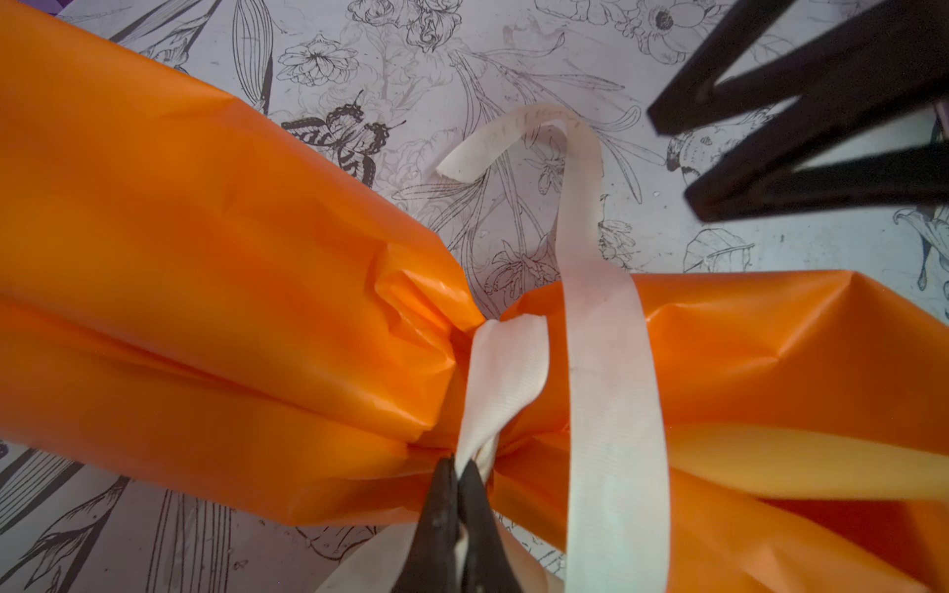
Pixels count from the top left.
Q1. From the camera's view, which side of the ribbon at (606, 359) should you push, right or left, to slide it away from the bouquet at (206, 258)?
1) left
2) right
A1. 1)

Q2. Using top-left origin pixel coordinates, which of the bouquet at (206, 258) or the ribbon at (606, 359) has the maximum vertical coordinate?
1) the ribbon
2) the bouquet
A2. 1)

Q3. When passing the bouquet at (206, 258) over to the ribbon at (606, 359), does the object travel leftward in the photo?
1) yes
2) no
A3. 2)

